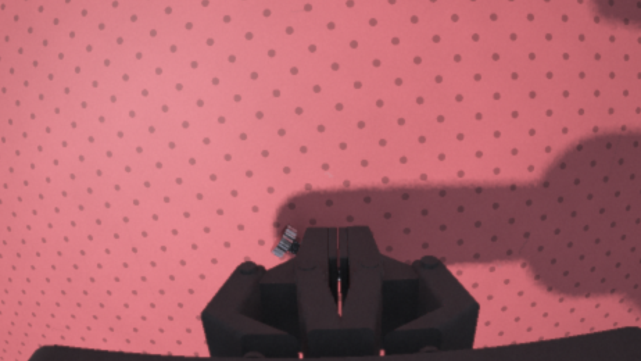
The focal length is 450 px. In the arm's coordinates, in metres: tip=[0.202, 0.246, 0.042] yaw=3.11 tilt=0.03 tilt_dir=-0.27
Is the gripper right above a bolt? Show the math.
Bolt: at (287, 243)
Spot straight below the gripper: (339, 231)
Error right in the picture ≈ -0.018 m
Error up in the picture ≈ 0.001 m
Picture right, in the arm's axes = (cos(yaw), sin(yaw)) = (cos(3.11), sin(3.11)) = (-1.000, 0.032)
Picture up, in the arm's axes = (-sin(yaw), cos(yaw)) = (-0.032, -1.000)
Move = error right × picture right + error up × picture up = -0.018 × (-1.000, 0.032) + 0.001 × (-0.032, -1.000) = (0.018, -0.002) m
New position = tip + move = (0.202, 0.246) + (0.018, -0.002) = (0.220, 0.244) m
Length of the move = √(0.018² + (-0.002)²) = 0.018 m
Lined up (within 0.02 m)? 0.018 < 0.02, so yes
